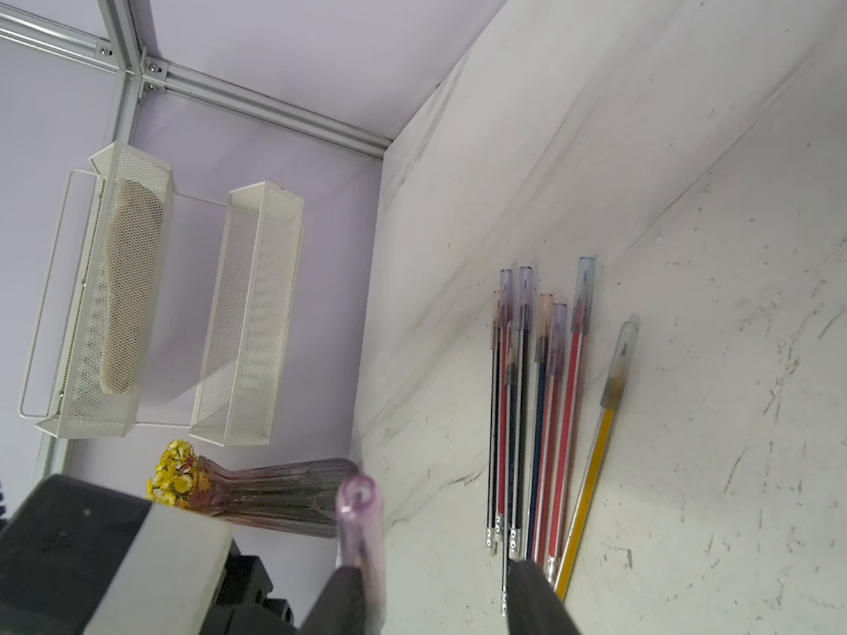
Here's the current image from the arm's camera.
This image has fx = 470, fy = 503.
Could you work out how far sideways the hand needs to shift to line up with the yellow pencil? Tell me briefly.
Maybe 109 millimetres to the right.
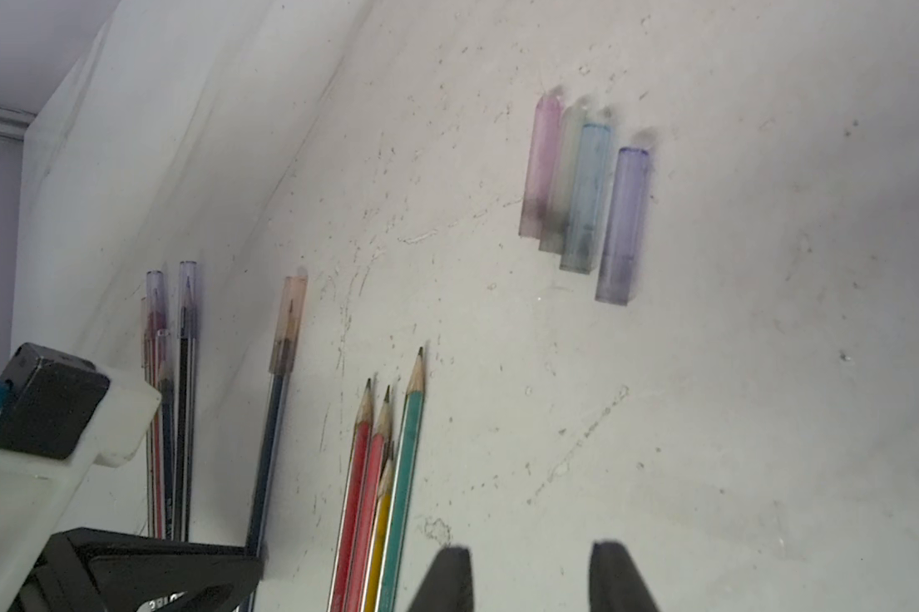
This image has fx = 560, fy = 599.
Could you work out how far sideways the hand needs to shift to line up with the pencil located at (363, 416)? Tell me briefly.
Maybe 71 millimetres to the left.
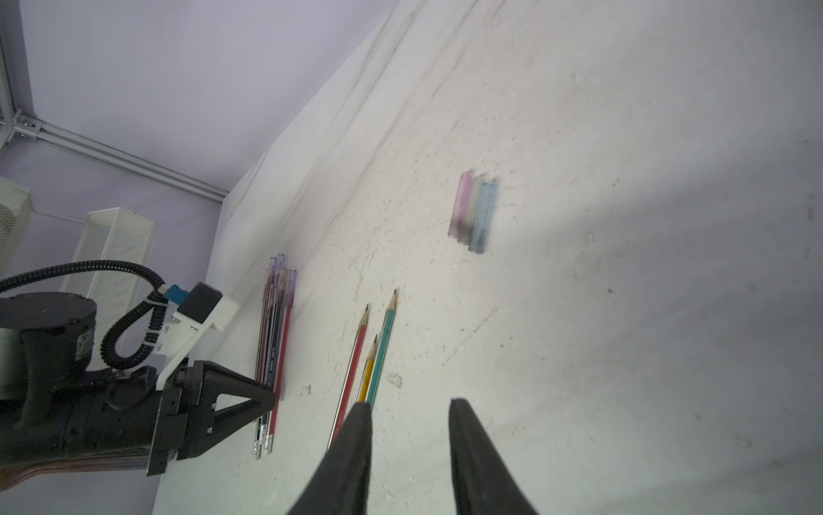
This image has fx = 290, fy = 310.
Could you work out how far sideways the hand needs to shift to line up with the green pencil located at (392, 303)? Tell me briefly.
Maybe 13 millimetres to the left.
